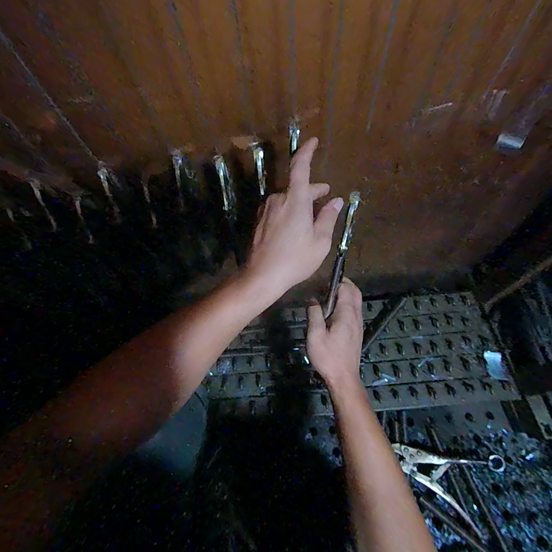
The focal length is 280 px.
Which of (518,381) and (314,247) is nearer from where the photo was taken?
(314,247)

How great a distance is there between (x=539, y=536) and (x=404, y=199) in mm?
800

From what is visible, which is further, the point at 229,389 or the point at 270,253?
the point at 229,389

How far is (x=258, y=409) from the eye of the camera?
705 mm

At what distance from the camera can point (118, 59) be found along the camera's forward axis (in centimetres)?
22.0

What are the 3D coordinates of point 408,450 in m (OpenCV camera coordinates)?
(0.317, 0.417, 0.678)

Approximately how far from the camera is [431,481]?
66.0 centimetres

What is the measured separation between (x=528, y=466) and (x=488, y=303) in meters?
0.387

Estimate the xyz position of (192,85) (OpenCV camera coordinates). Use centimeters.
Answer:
(-8.8, -20.1, 30.0)

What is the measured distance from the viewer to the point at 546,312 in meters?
0.688

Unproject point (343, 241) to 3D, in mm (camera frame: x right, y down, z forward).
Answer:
(82, -41, 343)

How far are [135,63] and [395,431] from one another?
85.7 centimetres

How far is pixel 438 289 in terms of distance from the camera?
799 mm

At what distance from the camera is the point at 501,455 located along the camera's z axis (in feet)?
2.264

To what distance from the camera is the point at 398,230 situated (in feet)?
2.481

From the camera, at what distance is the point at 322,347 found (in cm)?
37.0

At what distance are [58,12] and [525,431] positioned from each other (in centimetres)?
104.0

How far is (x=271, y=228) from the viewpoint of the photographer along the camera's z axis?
0.278 m

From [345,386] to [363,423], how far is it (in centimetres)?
4.9

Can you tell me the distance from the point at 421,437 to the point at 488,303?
39.2 cm
